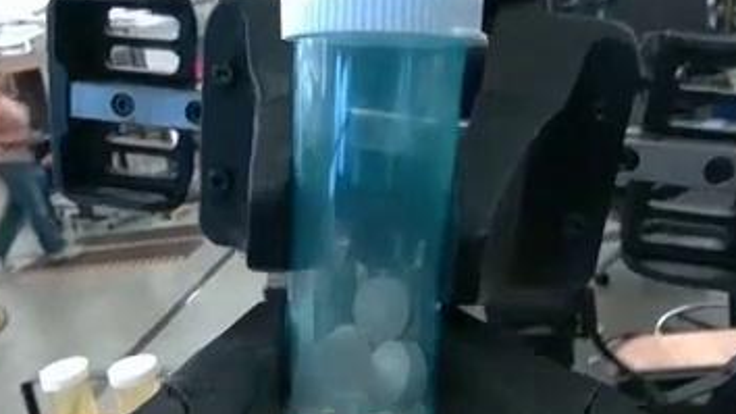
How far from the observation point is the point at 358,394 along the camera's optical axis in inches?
3.58

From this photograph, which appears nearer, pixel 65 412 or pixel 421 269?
pixel 421 269

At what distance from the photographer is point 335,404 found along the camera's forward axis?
3.60 inches

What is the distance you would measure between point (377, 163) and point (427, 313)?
0.073 feet

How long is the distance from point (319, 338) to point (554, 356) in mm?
538

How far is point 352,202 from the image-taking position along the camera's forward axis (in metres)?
0.090

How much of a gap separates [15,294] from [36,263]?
0.595m

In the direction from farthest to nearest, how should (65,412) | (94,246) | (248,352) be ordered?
(94,246) > (65,412) > (248,352)

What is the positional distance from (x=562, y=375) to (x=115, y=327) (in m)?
3.555

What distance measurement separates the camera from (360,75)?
0.088 meters

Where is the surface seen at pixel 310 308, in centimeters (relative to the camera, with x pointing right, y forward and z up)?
(-0.8, 9.3, -1.4)

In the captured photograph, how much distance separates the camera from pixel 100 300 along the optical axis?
148.51 inches

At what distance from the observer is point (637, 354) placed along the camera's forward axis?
66.5cm

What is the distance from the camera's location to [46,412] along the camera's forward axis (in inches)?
15.08

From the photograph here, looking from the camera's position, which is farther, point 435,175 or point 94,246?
point 94,246

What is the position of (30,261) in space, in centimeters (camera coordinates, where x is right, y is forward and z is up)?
(-243.6, 463.3, -39.0)

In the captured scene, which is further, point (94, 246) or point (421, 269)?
point (94, 246)

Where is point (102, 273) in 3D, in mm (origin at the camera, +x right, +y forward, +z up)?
(-1762, 4318, -442)

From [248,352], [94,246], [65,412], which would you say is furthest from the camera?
[94,246]

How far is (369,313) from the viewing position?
0.297 feet

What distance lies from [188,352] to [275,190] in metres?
3.021

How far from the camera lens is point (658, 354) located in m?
0.661

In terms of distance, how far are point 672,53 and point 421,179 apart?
4.37 inches
